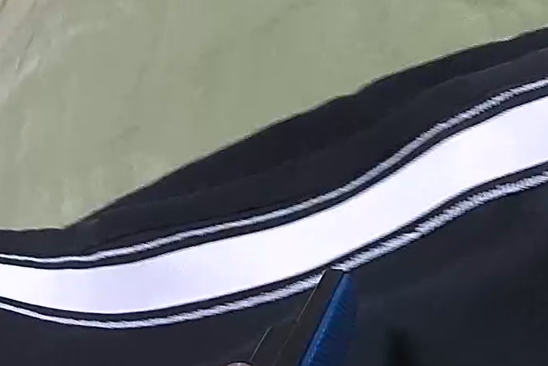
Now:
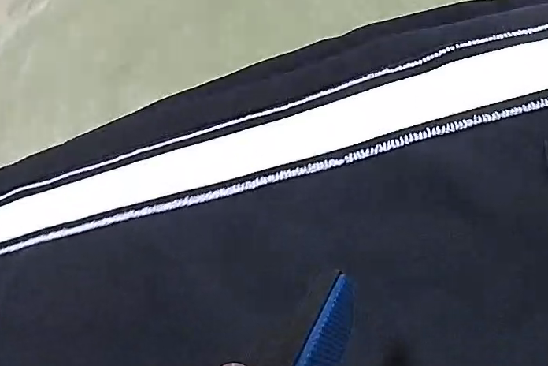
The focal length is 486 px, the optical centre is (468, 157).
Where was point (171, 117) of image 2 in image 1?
[184, 193]
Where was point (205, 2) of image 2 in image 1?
[200, 57]
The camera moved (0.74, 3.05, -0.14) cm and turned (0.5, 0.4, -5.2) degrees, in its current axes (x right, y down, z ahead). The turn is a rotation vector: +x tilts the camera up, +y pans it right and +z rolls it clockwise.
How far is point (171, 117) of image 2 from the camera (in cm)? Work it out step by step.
Match in image 1: (184, 193)
Lens distortion: too large to triangulate
Depth ≈ 23.5 cm
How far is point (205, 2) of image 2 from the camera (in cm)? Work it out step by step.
Match in image 1: (200, 57)
Lens distortion: too large to triangulate
Depth ≈ 33.8 cm
